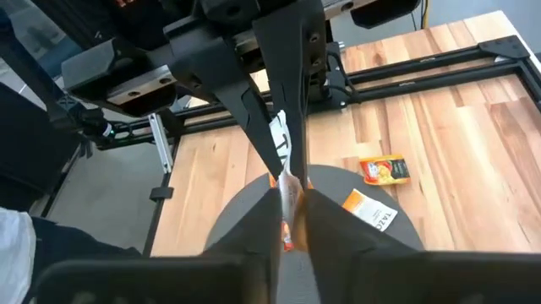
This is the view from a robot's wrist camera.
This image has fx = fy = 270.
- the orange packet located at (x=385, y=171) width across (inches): 3
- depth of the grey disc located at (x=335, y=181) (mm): 502
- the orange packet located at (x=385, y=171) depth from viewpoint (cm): 47
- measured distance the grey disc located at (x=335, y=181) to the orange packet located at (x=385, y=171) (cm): 9
